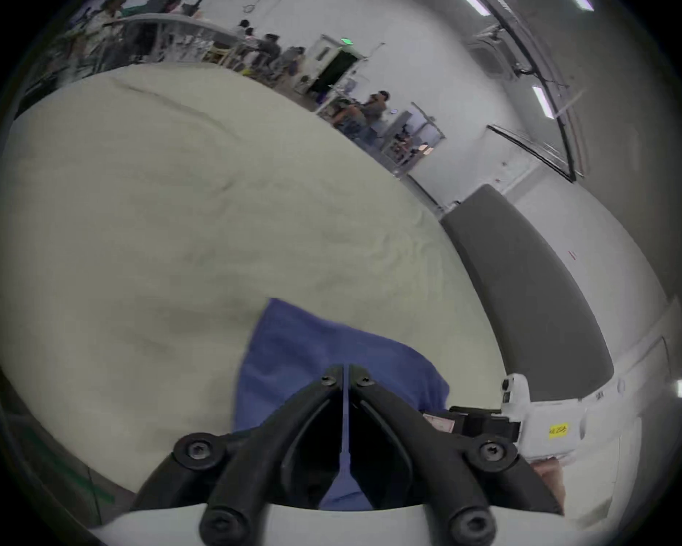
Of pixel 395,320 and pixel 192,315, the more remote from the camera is pixel 395,320.
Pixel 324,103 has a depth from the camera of 124.0 inches.
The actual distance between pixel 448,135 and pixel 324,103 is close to 192.2 inches.
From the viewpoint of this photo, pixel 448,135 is 216.3 inches away.
